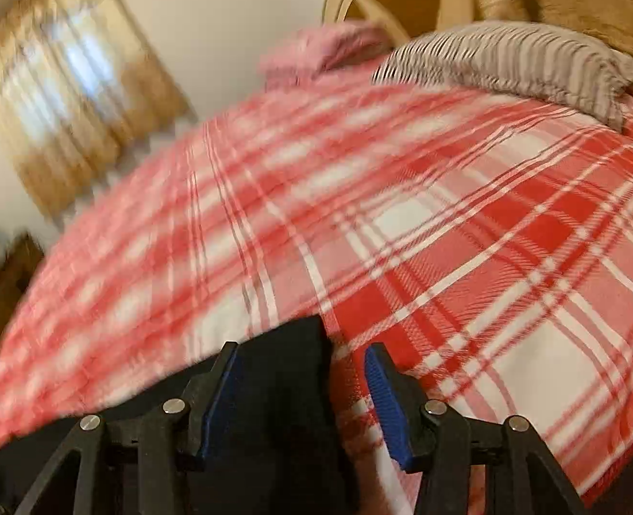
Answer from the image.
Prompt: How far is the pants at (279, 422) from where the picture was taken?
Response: 13.0 cm

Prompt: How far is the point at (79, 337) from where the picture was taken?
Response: 35.8 cm

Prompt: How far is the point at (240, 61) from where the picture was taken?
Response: 178.0 cm

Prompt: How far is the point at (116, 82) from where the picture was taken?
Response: 146.4 cm

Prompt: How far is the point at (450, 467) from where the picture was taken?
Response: 4.9 cm

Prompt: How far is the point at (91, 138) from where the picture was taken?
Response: 155.9 cm

